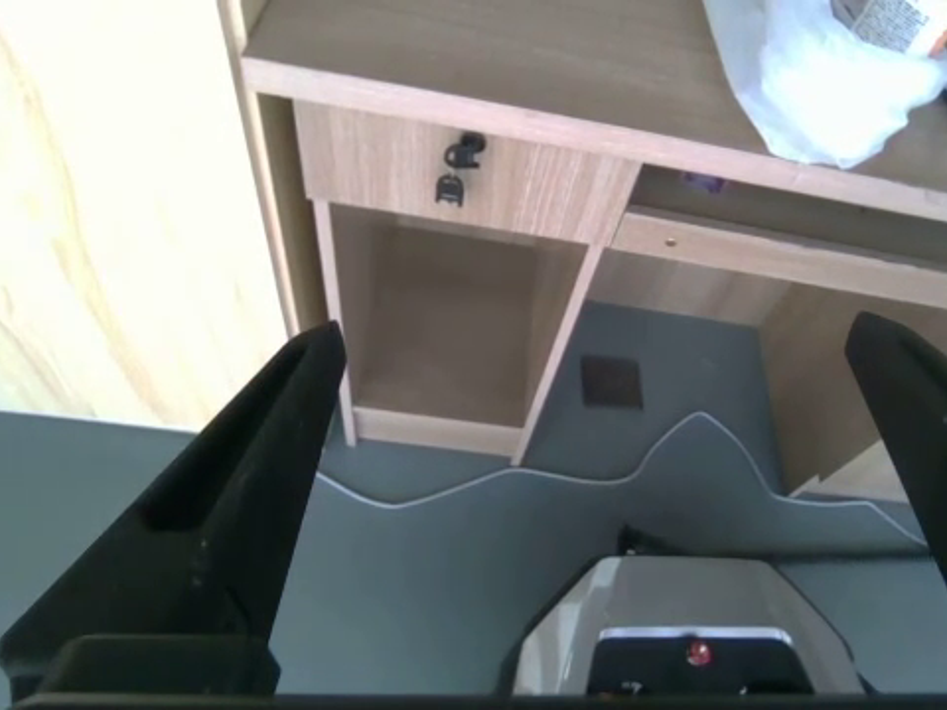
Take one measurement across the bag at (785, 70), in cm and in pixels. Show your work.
Actual size ~ 18.0 cm
Edge pixels: (712, 36), (904, 125)
Size in pixels = sqrt((904 - 712)**2 + (125 - 36)**2) = 212 px
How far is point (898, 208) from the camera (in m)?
0.569
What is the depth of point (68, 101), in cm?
51.2
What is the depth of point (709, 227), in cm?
62.0
